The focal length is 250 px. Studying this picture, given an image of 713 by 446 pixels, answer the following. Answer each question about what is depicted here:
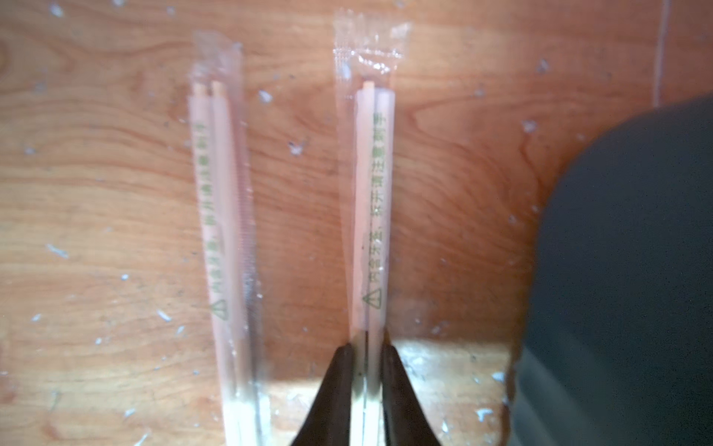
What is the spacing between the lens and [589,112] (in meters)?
0.086

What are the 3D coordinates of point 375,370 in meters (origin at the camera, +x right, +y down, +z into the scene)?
(0.006, 0.055, 0.096)

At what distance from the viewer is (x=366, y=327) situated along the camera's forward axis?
9.3cm

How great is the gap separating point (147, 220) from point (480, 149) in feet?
0.380

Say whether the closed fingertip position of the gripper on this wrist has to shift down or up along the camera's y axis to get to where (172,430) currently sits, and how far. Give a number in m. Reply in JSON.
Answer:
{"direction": "down", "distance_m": 0.028}

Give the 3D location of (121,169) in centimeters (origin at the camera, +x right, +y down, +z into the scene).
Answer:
(-7.8, -1.4, 8.1)

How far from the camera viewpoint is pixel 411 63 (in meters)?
0.081

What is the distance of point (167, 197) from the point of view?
0.083m

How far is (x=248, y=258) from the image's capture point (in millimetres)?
88

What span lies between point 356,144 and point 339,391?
0.071 metres

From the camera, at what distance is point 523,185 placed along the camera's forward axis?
89 mm

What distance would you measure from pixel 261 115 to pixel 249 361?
83 millimetres

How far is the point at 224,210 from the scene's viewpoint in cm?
8.4

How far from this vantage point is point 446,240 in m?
0.091

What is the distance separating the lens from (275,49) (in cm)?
7.8

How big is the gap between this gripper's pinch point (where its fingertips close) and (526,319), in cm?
6.6

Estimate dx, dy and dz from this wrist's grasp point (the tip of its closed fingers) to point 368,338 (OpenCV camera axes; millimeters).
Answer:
(3, -8, -2)

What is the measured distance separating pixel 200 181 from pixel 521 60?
4.43 inches

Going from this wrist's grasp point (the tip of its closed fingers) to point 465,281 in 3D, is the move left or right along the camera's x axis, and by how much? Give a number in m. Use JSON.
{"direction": "right", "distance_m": 0.039}

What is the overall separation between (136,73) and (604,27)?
0.150 m

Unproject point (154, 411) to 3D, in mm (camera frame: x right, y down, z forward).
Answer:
(-79, 70, 96)
